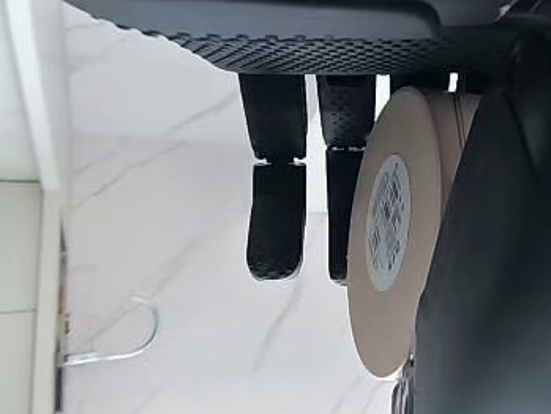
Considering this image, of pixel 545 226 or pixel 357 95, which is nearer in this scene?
pixel 545 226

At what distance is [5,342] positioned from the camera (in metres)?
1.447

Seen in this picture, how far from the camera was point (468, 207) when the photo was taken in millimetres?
66

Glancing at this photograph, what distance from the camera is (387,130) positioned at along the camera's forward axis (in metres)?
0.114

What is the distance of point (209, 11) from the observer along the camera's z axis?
65 millimetres

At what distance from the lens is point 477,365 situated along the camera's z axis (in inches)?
2.57

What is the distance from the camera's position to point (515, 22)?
5.4cm

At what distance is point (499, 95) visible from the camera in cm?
5.9

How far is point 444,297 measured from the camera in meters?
0.071

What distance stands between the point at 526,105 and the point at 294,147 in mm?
106

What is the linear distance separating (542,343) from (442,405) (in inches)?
0.79

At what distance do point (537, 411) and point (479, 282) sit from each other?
19 mm

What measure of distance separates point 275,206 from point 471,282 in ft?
0.317

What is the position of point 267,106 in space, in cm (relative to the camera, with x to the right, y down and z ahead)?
(-0.2, -3.0, 14.5)

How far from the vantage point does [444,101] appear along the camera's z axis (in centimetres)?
9.1

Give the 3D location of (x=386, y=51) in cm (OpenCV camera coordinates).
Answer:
(1.9, -2.8, 8.2)

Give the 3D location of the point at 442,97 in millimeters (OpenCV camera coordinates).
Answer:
(34, -22, 92)
